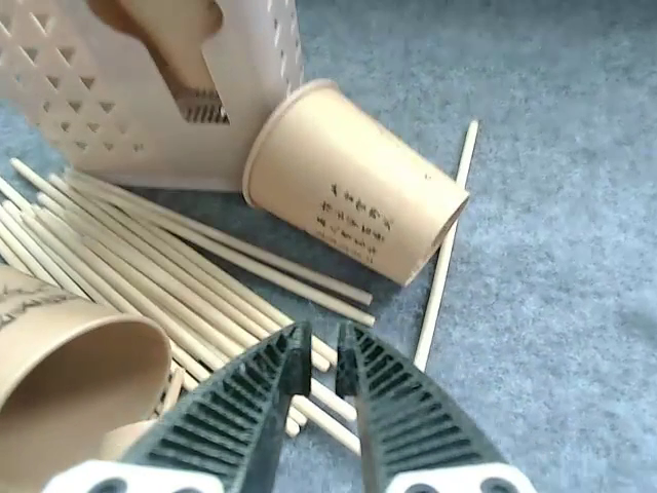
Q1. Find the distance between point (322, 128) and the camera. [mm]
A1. 199 millimetres

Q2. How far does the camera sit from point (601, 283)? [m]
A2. 0.230 metres

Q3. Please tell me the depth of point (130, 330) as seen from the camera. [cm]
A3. 19.4 centimetres

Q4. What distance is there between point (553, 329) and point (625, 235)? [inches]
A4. 2.6 inches

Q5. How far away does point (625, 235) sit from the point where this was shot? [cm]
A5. 24.1 centimetres

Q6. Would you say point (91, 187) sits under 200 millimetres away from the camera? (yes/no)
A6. no

